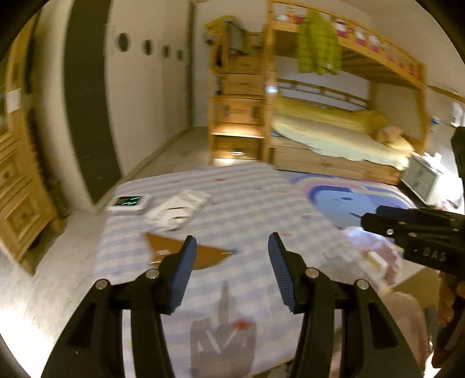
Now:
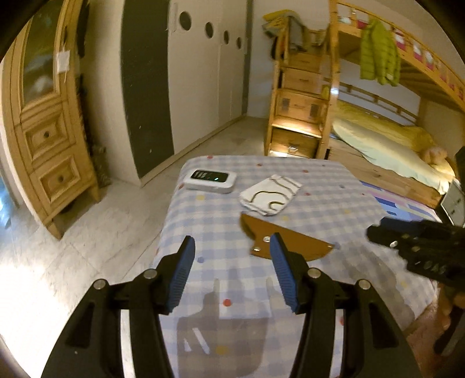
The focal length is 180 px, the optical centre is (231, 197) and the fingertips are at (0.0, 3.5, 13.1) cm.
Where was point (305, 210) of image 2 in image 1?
[208, 219]
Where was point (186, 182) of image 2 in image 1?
[108, 210]
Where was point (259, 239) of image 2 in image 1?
[155, 253]
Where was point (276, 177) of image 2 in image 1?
[184, 192]
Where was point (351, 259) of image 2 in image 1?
[254, 262]
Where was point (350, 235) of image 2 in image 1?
[254, 238]
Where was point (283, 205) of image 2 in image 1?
[188, 218]
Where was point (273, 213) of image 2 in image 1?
[174, 228]
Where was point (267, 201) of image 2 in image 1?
[171, 217]
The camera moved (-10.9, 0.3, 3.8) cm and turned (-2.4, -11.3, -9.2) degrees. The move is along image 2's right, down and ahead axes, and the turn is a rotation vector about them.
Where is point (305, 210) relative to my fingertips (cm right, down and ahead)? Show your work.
Same point in image 1: (208, 219)
Lens distortion: too large to triangulate
Estimated depth ≈ 29.1 cm
Right of the camera ≈ 12.7 cm
Down from the camera ≈ 2.2 cm
From the fingertips = (right, down, depth) - fingertips = (12.7, 2.2, 29.1) - (0.0, 3.5, 13.1) = (12.7, -1.3, 16.0) cm
If I closed now, would that point be between the fingertips? no
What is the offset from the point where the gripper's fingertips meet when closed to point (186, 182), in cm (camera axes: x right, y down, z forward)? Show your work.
Same point in image 1: (108, 210)
Lens distortion: too large to triangulate
Estimated depth ≈ 32.3 cm
Right of the camera ≈ -8.4 cm
Down from the camera ≈ -2.6 cm
From the fingertips = (right, down, depth) - fingertips = (-8.4, -2.6, 32.3) - (0.0, 3.5, 13.1) = (-8.4, -6.1, 19.2) cm
If I closed now, would that point be between the fingertips? no
